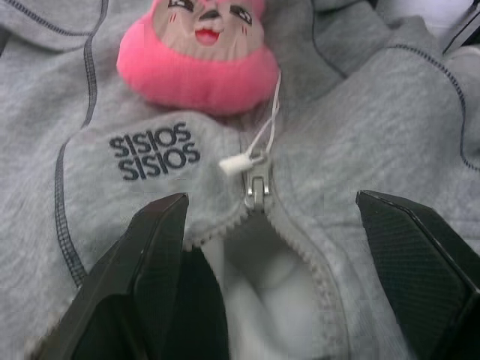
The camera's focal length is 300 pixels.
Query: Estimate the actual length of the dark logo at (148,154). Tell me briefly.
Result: Around 3.0 cm, longest side.
